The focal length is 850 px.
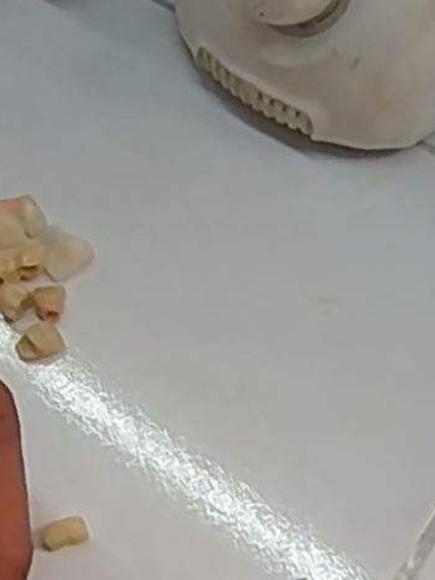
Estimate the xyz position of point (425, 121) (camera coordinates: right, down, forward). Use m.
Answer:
(0.065, -0.053, 0.264)

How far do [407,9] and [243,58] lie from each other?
0.05 metres

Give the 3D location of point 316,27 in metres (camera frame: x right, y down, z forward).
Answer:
(0.029, -0.078, 0.250)

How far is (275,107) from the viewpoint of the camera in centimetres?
26.9

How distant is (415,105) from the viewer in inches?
10.09

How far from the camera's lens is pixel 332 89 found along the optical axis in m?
0.25

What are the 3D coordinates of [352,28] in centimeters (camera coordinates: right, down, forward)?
(3.9, -7.5, 24.2)

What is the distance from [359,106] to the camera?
0.837 feet

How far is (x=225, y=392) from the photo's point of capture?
2.583 feet

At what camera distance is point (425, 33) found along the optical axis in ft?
0.79

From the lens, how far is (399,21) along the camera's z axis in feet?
0.78

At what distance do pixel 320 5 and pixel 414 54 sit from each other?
0.101 ft

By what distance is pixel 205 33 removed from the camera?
0.27m

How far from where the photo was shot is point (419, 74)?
0.810 feet
